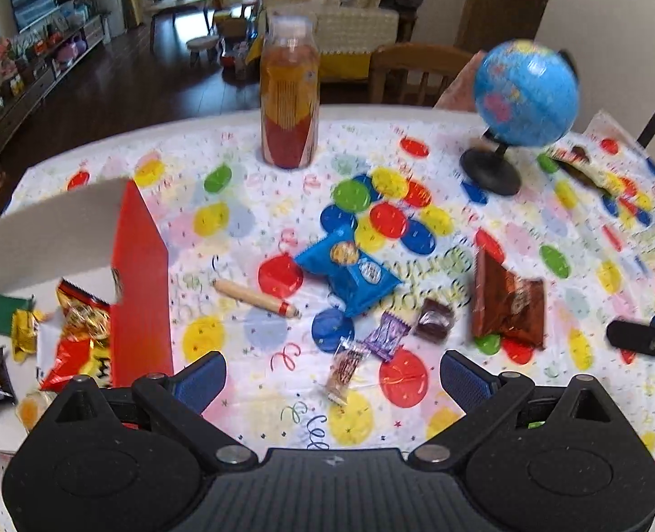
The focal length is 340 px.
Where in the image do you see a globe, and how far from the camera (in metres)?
(526, 93), 0.277 metres

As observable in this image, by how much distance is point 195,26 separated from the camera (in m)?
2.736

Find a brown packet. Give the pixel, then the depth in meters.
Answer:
[507,303], 0.268 meters

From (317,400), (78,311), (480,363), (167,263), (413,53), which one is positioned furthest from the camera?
(413,53)

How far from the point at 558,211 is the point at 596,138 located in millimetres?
289

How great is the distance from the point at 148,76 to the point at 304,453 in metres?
2.894

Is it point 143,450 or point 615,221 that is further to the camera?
point 615,221

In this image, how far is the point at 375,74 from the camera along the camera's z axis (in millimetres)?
703

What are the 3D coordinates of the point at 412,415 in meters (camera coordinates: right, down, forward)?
(0.069, 0.122, 0.252)

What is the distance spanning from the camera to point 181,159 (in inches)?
16.05

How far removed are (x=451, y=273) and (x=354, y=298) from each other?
0.380ft

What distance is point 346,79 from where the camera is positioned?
1730 mm

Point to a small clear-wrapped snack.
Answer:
(343,370)

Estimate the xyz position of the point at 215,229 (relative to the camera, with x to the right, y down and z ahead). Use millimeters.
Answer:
(-118, -39, 345)

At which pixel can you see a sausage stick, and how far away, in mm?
(255, 299), 297 mm

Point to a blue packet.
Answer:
(347, 273)

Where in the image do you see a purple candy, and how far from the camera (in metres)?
(389, 334), 0.282 metres

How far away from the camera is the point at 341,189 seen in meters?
0.388

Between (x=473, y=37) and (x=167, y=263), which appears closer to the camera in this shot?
(x=167, y=263)

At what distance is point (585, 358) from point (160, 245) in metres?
0.459

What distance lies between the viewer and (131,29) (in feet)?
9.802

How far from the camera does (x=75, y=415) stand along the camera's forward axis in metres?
0.069

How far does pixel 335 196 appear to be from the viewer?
381mm
